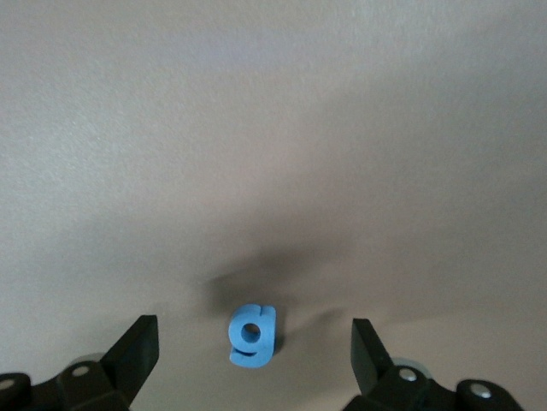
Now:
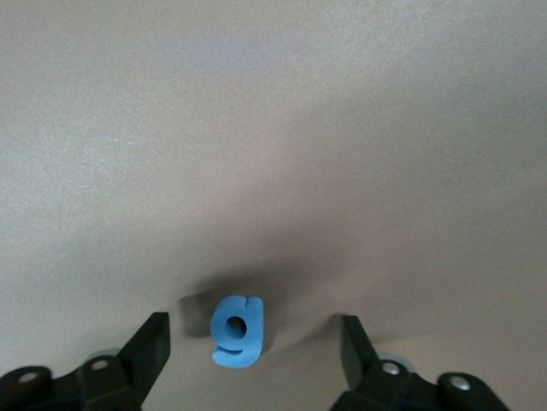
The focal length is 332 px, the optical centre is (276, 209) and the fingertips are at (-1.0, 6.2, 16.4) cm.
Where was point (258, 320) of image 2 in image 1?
[271, 326]
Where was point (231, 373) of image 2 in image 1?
[246, 370]
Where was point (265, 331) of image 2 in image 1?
[277, 328]
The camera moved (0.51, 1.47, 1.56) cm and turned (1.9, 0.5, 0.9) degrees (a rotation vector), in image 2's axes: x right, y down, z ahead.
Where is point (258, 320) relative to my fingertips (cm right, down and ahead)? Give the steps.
In image 1: (271, 326)
Lens distortion: small
Without the rotation = (271, 326) rotated by (-1.9, -0.5, -0.9) degrees = (270, 339)
Disparity in y = 339 − 320 = 19 px
Pixels from centre = 339 − 209 = 130 px
Depth = (focal length × move down − pixels from centre × move ahead) ÷ disparity = (332 × 1.47 − 130 × 1.56) ÷ 19 = (488.04 − 202.8) ÷ 19 = 285.24 ÷ 19 = 15.0 cm
Right of the camera = (x − centre x) × depth ÷ focal length = (258 − 276) × 15.0 ÷ 332 = -0.8 cm
Down from the camera = (y − centre y) × depth ÷ focal length = (320 − 209) × 15.0 ÷ 332 = 5.0 cm
Offset = (right, down, depth) − fingertips = (-0.8, 5.0, 15.0) − (-1.0, 6.2, 16.4) = (0.2, -1.2, -1.4) cm
Between the fingers? maybe
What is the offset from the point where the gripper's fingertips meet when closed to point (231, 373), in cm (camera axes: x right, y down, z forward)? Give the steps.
In image 1: (246, 370)
Lens distortion: small
Without the rotation = (246, 370) rotated by (-1.9, -0.5, -0.9) degrees = (245, 384)
Disparity in x = 245 − 231 = 14 px
Pixels from centre = 245 − 276 = -31 px
Depth = (focal length × move right − pixels from centre × move ahead) ÷ disparity = (332 × 0.51 − (-31) × 1.56) ÷ 14 = (169.32 − (-48.36)) ÷ 14 = 217.68 ÷ 14 = 15.5 cm
Right of the camera = (x − centre x) × depth ÷ focal length = (231 − 276) × 15.5 ÷ 332 = -2.1 cm
Down from the camera = (y − centre y) × depth ÷ focal length = (373 − 209) × 15.5 ÷ 332 = 7.7 cm
Offset = (right, down, depth) − fingertips = (-2.1, 7.7, 15.5) − (-1.0, 6.2, 16.4) = (-1.1, 1.5, -0.9) cm
Between the fingers? maybe
